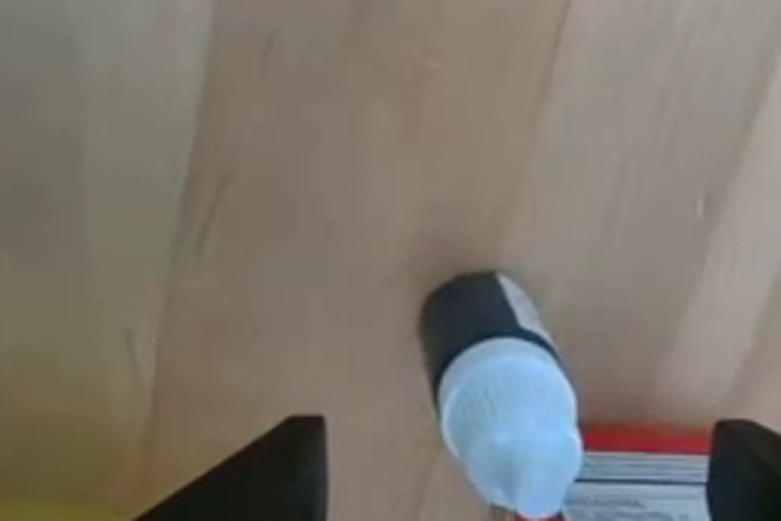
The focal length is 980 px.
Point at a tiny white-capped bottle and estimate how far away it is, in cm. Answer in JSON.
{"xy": [498, 381], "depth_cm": 12.2}
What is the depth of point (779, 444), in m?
0.098
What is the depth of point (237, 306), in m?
0.148
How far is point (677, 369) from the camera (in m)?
0.161
